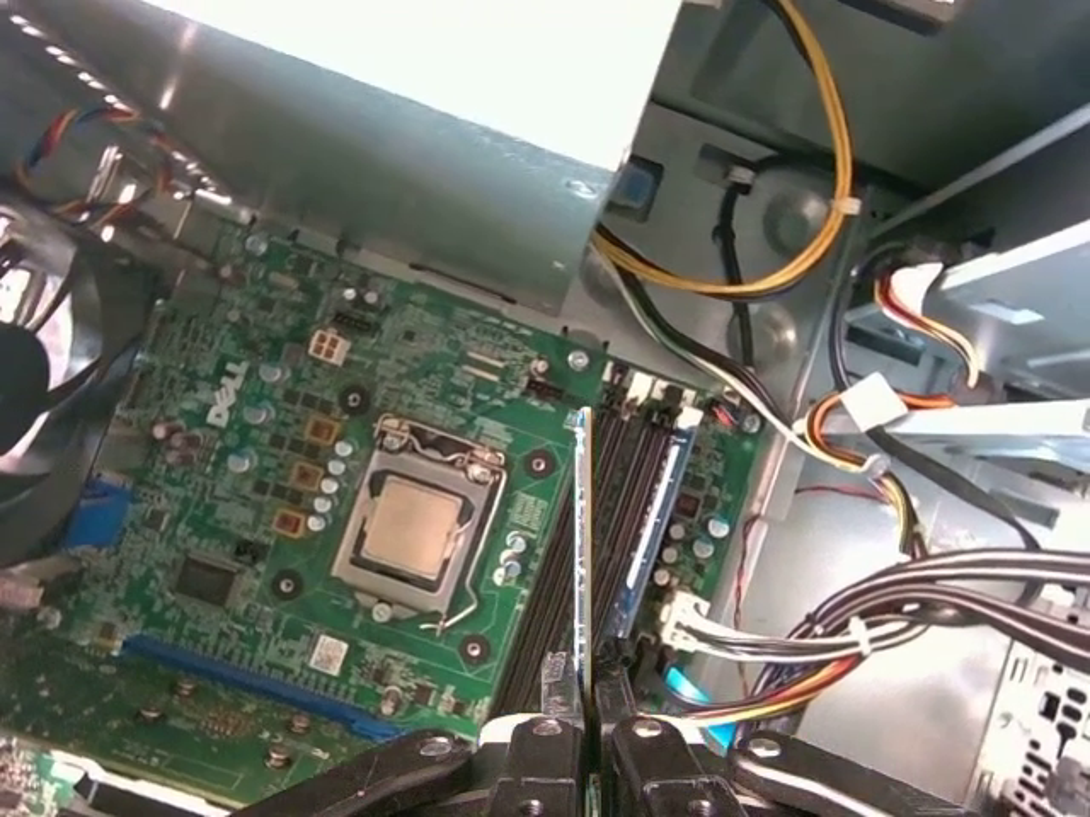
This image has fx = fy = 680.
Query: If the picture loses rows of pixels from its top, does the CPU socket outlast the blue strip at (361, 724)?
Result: No
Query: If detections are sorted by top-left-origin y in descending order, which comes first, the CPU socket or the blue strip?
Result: The blue strip
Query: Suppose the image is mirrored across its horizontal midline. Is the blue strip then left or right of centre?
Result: Left
